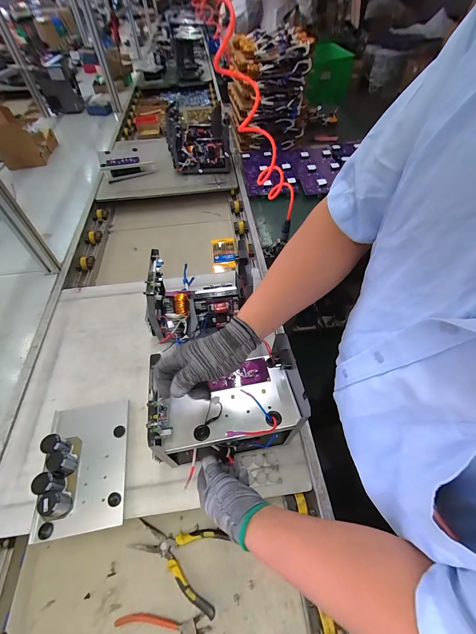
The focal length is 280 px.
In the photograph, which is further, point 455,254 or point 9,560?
point 9,560

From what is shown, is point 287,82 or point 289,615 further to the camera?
point 287,82

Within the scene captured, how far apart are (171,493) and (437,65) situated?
682mm

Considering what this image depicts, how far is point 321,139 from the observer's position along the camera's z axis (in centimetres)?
146.8

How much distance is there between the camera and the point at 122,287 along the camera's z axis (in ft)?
2.77

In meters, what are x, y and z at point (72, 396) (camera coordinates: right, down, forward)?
(-0.377, 0.181, 0.639)

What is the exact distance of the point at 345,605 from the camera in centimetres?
26.4

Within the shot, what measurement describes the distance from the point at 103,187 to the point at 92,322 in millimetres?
744

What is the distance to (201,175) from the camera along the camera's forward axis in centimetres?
123.0

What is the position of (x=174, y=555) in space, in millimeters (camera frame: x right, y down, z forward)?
(-116, 434, 511)

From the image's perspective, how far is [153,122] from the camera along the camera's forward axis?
1865 mm

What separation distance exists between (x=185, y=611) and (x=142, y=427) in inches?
12.24

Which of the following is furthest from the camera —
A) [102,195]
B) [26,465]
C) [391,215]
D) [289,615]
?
[102,195]

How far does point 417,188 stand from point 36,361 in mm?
822

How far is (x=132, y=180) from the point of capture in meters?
1.24

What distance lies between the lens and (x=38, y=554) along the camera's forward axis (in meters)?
0.53

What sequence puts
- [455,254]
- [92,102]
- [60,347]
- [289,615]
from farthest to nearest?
[92,102] → [60,347] → [289,615] → [455,254]

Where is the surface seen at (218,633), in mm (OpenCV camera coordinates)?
(-32, 519, 459)

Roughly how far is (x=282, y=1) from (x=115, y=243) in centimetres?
188.9

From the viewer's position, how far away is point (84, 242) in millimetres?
1026

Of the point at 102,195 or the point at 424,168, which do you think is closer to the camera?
the point at 424,168

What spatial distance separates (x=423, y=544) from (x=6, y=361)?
881mm

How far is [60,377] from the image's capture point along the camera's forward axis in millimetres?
676
